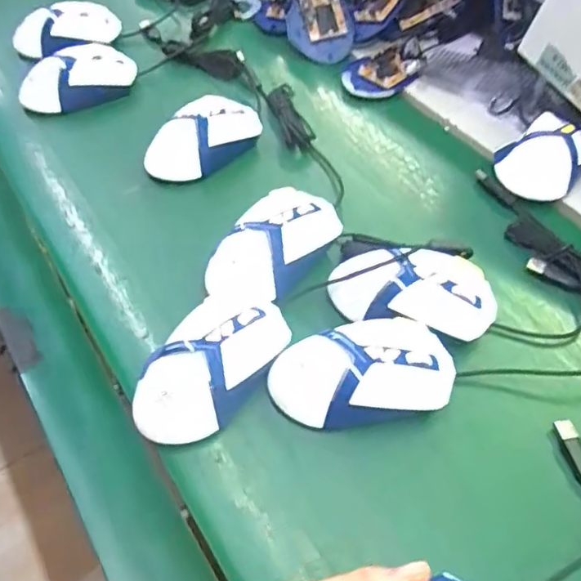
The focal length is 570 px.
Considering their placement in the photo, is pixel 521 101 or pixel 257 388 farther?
pixel 521 101

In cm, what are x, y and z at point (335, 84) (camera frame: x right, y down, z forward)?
(5.3, -24.1, 66.4)

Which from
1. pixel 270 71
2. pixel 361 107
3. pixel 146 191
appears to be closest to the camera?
pixel 146 191

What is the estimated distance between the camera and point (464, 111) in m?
0.632

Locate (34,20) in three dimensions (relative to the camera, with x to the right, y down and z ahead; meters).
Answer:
(-0.314, -0.331, 0.694)

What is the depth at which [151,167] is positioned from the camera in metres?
0.545

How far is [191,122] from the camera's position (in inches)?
21.44

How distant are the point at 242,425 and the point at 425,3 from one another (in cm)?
60.5

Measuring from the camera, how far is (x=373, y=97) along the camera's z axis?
2.120ft

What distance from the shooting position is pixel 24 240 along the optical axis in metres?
0.505

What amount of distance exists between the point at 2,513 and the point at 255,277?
3.158 ft

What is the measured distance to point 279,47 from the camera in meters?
0.752

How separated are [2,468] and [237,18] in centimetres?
97.0

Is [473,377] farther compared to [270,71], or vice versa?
[270,71]

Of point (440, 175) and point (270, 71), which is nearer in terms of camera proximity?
point (440, 175)

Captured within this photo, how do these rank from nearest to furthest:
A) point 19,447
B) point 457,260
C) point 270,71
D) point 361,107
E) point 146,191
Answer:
point 457,260 < point 146,191 < point 361,107 < point 270,71 < point 19,447

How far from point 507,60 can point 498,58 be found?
0.010 m

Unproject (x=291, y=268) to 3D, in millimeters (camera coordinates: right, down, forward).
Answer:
(1, -17, 449)

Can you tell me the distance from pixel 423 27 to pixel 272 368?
54.8cm

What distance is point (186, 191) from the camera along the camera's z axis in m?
0.548

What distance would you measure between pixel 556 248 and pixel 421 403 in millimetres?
207

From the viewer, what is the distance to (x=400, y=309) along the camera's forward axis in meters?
0.414

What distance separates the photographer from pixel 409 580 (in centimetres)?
24.6
